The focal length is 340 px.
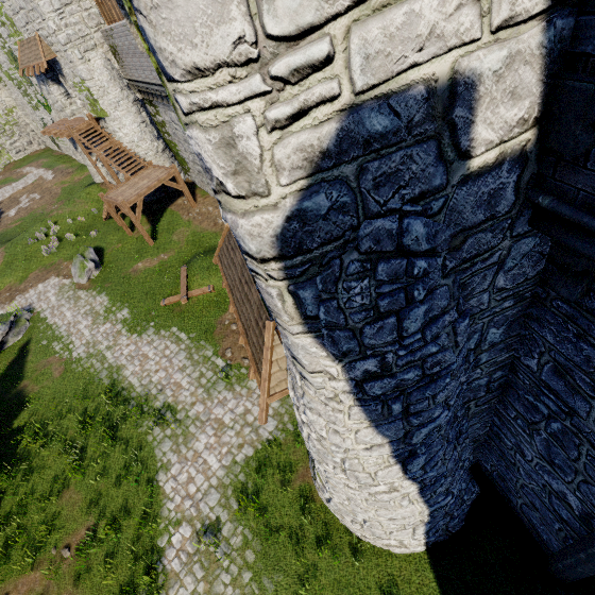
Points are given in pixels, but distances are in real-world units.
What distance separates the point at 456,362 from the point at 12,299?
27519 millimetres

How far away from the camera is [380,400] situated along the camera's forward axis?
4552 mm

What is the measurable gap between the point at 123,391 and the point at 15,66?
3877cm

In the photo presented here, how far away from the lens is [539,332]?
4937 millimetres

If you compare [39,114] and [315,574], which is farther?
[39,114]

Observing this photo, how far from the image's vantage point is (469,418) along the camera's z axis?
6.94 metres

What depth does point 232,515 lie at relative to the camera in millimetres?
9875

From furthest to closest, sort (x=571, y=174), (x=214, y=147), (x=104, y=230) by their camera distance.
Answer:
(x=104, y=230) → (x=571, y=174) → (x=214, y=147)

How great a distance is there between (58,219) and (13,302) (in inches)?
399

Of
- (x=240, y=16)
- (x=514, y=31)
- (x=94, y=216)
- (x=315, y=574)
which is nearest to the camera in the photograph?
(x=240, y=16)

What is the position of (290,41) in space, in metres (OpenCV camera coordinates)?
(-0.04, -1.45, 1.93)

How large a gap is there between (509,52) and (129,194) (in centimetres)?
2152

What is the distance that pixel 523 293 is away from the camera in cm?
460

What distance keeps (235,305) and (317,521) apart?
630cm

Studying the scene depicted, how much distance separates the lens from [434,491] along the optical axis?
674cm

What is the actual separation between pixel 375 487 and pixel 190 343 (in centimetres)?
1104

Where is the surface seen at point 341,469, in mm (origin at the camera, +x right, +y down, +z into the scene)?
(737, 2940, 5862)

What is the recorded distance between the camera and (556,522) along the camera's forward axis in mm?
6842

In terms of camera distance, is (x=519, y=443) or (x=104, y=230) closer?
(x=519, y=443)

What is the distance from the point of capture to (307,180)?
2.49 metres

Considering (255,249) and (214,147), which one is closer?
(214,147)

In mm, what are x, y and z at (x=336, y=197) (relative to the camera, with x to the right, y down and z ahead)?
(293, -781, 2668)

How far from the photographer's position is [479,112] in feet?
8.73
